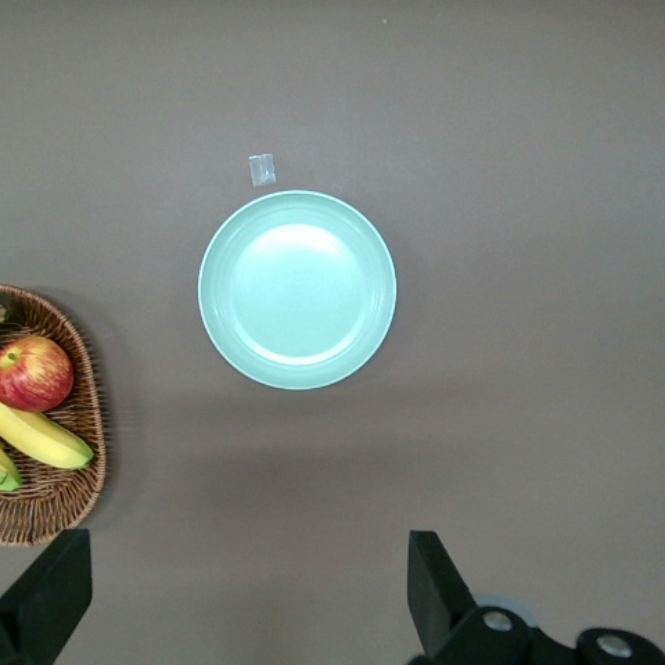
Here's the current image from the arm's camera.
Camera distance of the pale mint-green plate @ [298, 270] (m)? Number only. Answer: 0.552
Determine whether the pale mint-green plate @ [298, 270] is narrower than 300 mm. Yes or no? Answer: yes
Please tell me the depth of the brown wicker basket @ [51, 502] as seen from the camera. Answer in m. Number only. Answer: 0.576
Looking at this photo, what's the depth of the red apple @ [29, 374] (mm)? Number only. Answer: 515
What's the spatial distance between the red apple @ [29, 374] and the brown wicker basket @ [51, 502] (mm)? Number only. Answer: 154
